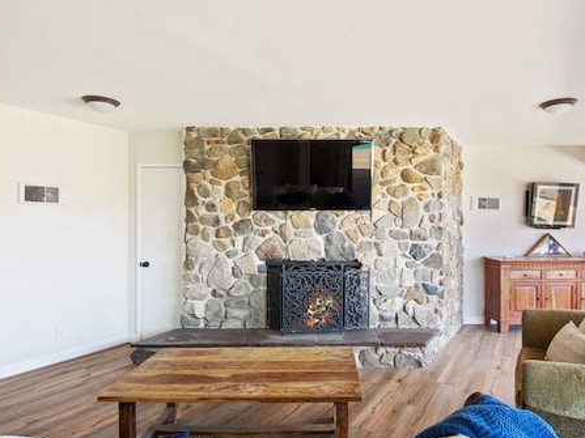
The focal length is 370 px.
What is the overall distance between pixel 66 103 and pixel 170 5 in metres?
1.90

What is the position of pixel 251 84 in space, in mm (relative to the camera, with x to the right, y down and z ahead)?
(-294, -1015, 2848)

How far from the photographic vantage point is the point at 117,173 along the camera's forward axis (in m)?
4.12

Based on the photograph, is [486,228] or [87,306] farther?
[486,228]

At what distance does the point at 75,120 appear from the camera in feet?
12.6

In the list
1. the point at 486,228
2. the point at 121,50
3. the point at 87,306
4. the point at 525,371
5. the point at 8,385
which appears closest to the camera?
the point at 525,371

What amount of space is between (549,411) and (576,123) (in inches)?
129

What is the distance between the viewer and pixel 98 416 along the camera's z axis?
2.57 meters

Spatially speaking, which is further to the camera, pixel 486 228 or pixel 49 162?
pixel 486 228

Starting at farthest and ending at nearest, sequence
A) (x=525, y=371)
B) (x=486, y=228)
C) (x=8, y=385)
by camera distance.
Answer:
1. (x=486, y=228)
2. (x=8, y=385)
3. (x=525, y=371)

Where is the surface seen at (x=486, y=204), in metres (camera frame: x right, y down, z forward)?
(2.51, -0.19, 4.60)

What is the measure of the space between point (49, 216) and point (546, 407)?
4.06m

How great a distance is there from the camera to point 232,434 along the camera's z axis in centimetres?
211

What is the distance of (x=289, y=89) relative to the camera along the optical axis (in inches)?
115

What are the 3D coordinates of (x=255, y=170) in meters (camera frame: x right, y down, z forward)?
(-0.35, -0.48, 3.78)

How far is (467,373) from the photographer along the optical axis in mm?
3026

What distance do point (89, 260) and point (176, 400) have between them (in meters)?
2.68

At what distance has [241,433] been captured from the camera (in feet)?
6.63

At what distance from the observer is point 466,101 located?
302cm

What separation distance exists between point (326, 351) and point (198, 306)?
1.96 metres

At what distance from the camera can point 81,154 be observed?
12.8ft

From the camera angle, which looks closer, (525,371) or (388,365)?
(525,371)

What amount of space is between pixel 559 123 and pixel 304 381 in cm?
356
